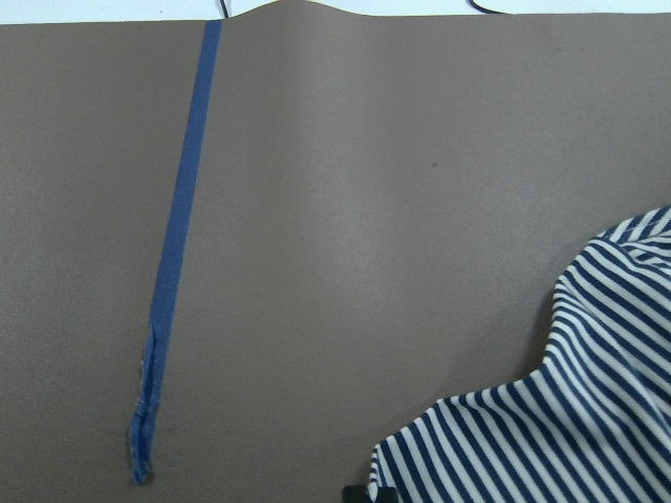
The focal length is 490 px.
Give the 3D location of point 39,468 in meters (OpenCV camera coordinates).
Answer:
(-0.105, 0.076, 0.172)

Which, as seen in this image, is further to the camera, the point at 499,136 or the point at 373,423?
the point at 499,136

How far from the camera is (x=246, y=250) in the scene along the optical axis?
0.215 meters

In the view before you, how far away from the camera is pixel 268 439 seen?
176mm

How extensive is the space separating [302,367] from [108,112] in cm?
17.5

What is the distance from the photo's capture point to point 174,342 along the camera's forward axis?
0.195 m

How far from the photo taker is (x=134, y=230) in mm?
222

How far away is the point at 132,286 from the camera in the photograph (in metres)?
0.207

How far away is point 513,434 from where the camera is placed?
173 millimetres

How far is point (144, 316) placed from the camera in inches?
7.89

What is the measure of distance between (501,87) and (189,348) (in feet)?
0.683

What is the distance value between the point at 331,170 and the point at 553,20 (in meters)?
0.175

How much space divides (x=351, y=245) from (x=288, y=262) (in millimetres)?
29

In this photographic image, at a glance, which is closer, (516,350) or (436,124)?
(516,350)

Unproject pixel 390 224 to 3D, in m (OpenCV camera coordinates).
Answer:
(0.025, -0.013, 0.221)

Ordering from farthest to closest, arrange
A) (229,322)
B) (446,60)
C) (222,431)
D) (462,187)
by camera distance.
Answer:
(446,60)
(462,187)
(229,322)
(222,431)

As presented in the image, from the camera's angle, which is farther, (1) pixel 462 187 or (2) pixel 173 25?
(2) pixel 173 25

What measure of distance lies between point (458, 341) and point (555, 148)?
0.117 meters

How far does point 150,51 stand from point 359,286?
191 mm

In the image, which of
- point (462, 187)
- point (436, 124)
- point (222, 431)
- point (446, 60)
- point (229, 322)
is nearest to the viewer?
point (222, 431)

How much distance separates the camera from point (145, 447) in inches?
6.91

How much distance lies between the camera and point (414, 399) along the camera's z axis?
183mm

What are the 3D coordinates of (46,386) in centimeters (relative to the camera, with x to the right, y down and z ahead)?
(-11.1, 5.1, 18.7)
